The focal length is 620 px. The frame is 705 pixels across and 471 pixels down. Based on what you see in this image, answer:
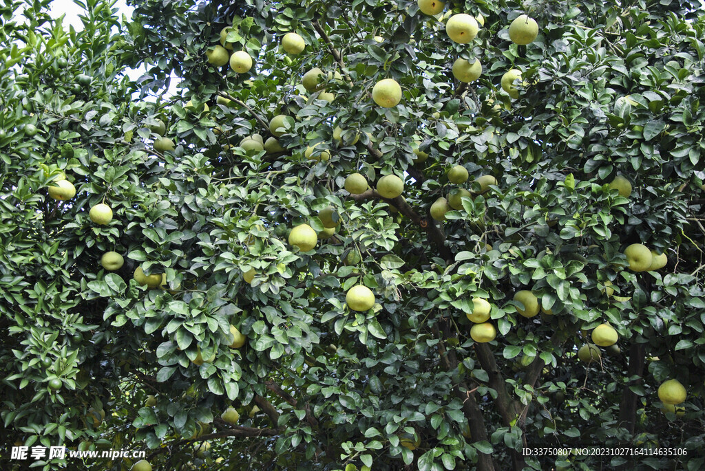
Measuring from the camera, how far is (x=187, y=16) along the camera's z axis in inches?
164

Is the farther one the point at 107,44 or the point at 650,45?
the point at 107,44

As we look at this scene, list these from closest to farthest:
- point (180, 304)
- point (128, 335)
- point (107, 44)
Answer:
point (180, 304) < point (128, 335) < point (107, 44)

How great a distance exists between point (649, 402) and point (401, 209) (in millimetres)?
2516

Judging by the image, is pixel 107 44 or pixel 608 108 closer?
pixel 608 108

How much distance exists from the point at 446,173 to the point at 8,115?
8.77 ft

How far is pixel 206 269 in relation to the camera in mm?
3277

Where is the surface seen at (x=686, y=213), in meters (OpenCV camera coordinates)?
(1.83, -0.12, 3.42)

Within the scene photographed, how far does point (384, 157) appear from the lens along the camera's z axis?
3771mm

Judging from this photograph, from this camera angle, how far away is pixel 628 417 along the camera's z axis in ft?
13.8

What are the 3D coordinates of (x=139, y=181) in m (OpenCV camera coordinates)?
(-1.35, -0.34, 3.94)

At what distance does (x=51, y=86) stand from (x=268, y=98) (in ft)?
4.71

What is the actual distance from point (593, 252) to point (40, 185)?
310 centimetres

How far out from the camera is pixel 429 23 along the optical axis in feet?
12.7

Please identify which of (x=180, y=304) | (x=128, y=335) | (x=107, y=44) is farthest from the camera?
(x=107, y=44)

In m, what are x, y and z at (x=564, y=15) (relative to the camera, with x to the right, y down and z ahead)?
(1.27, -1.32, 3.72)

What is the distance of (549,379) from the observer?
17.0 feet

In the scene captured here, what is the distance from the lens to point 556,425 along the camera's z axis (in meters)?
4.62

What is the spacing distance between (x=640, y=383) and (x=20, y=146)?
405 centimetres

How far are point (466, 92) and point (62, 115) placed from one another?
2739 millimetres

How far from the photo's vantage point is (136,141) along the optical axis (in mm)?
4047

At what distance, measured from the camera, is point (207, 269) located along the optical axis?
332 centimetres
